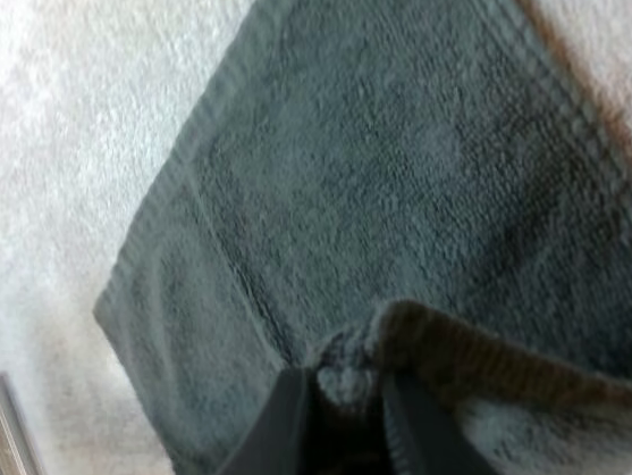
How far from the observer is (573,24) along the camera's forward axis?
0.162 m

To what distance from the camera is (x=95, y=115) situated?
333 mm

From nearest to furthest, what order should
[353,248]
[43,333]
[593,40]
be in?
[593,40], [353,248], [43,333]

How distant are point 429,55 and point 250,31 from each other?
0.253 feet

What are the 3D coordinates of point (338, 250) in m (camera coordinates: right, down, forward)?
(0.008, 0.004, 0.233)

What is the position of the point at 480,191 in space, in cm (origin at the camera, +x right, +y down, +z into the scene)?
(4.4, -1.2, 18.6)

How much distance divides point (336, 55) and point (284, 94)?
1.10 inches

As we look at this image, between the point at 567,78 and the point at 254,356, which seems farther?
the point at 254,356

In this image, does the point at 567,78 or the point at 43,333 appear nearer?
the point at 567,78

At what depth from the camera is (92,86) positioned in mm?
328

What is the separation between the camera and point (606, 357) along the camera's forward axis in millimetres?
178

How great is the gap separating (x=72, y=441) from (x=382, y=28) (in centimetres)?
38.7

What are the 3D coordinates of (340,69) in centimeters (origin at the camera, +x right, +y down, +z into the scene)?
(0.8, -5.1, 21.2)

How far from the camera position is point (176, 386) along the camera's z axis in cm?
34.9

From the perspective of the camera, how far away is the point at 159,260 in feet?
1.059

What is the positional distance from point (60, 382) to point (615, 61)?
1.329 feet

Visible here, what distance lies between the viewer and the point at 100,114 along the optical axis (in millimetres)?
329

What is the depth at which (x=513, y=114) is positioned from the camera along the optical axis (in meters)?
0.175

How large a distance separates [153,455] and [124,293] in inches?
3.79

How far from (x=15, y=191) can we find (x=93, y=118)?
12.4 centimetres

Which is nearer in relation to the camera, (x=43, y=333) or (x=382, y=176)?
(x=382, y=176)

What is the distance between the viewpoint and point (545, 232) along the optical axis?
0.177 metres

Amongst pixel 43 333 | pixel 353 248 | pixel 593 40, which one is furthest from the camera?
pixel 43 333
